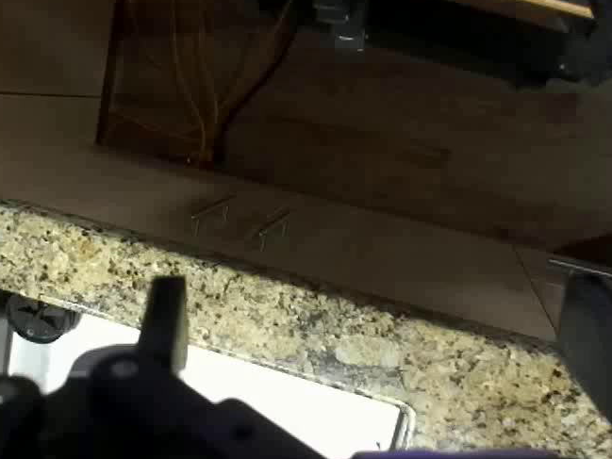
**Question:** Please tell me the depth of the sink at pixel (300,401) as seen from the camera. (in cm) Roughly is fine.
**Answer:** 78 cm, roughly.

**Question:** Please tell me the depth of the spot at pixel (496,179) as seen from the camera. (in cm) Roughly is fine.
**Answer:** 138 cm, roughly.

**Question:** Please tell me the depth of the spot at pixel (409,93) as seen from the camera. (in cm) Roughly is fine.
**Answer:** 139 cm, roughly.

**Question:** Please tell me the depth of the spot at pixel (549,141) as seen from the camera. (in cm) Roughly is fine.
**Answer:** 136 cm, roughly.

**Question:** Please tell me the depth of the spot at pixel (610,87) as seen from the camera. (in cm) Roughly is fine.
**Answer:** 132 cm, roughly.

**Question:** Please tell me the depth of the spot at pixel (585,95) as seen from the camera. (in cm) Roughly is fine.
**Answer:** 133 cm, roughly.

